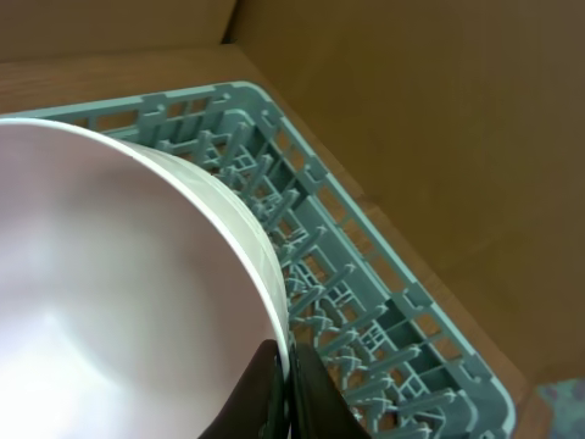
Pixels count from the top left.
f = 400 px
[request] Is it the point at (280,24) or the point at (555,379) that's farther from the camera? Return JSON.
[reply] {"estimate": "point at (280,24)"}
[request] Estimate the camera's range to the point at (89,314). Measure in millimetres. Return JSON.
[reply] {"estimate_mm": 142}
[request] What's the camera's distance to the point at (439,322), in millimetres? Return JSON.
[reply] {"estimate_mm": 436}
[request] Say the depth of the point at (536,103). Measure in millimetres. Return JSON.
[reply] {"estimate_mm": 457}
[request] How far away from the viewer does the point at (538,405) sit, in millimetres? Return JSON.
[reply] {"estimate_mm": 570}
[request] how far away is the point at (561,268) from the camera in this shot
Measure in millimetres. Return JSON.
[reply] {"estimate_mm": 504}
